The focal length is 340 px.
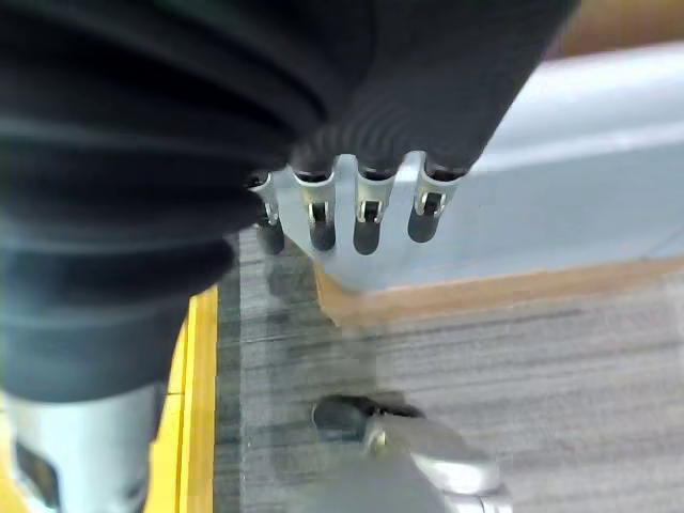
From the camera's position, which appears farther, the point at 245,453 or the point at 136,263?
the point at 245,453

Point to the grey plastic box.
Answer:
[599, 204]

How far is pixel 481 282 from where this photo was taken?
454mm

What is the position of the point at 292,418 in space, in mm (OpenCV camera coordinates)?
(-55, 248, 570)

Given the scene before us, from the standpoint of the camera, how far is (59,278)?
2.84 inches

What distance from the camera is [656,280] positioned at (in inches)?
20.73

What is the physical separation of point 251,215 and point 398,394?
0.54 metres

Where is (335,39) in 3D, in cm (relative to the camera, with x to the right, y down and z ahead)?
(0.2, -4.2, 6.0)

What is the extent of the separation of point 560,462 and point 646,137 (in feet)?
1.65

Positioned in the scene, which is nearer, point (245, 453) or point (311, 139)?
point (311, 139)

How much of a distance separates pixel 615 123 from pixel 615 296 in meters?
0.49

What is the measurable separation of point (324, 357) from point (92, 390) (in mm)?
507

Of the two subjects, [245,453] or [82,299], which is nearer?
[82,299]

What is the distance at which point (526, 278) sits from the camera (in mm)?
452

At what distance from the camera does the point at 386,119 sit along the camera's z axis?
0.09 m

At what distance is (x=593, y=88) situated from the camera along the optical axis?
0.15 m

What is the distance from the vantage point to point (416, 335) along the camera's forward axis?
0.57m

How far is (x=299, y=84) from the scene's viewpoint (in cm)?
6.4
